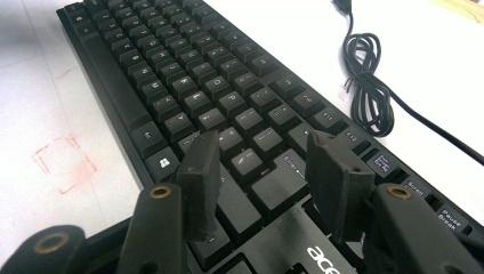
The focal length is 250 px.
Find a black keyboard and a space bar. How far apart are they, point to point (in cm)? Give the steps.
Black keyboard: at (187, 80), depth ~ 17.7 cm
Space bar: at (131, 111), depth ~ 16.4 cm
Difference across the image ~ 4.2 cm
Depth difference = 17.7 - 16.4 = 1.3 cm
Straight-line distance = sqrt(difference across the image**2 + depth difference**2) = sqrt(4.2**2 + 1.3**2) = 4.4 cm
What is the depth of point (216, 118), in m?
0.16
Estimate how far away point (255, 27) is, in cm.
25.4
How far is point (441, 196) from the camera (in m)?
0.13
